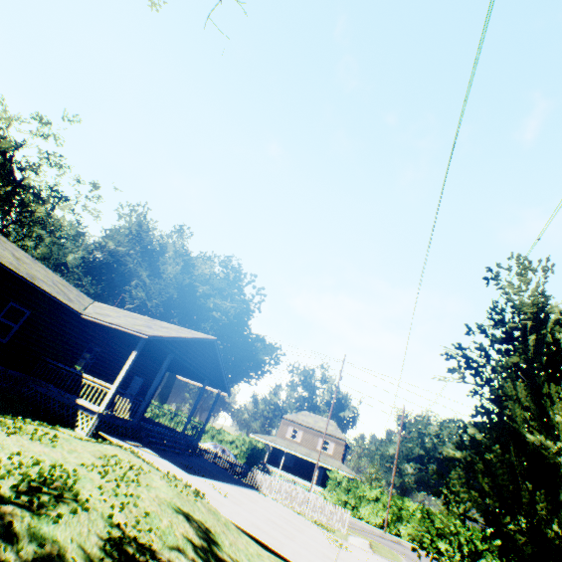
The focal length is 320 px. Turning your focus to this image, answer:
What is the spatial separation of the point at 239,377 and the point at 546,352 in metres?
72.8

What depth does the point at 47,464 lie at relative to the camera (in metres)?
6.90

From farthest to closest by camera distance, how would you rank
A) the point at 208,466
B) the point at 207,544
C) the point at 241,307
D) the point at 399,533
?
the point at 241,307 → the point at 399,533 → the point at 208,466 → the point at 207,544

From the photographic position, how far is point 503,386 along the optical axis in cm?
526

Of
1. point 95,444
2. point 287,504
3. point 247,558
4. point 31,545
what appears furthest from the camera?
point 287,504

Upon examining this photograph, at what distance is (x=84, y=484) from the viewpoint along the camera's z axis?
672cm

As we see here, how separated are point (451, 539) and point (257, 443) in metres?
44.3

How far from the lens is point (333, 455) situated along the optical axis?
1866 inches

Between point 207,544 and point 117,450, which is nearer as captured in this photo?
point 207,544

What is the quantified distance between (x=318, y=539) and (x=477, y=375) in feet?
45.3

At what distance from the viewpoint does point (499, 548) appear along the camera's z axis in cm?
380

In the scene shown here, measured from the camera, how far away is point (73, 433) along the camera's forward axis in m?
12.6

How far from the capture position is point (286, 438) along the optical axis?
4986 cm

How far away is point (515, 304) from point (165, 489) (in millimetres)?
9628

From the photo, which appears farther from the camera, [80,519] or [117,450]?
[117,450]

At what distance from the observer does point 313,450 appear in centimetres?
4825

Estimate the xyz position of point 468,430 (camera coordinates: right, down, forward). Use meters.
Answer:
(2.92, 2.33, 5.03)

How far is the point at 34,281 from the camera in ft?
44.5

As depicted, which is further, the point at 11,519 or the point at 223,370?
the point at 223,370

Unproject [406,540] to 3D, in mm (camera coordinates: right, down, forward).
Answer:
(12478, 25967, 32513)

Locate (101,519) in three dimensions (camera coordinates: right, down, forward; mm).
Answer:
(-3282, 4364, 5898)

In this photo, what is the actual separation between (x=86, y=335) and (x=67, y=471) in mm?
12600

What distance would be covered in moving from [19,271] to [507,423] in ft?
54.9
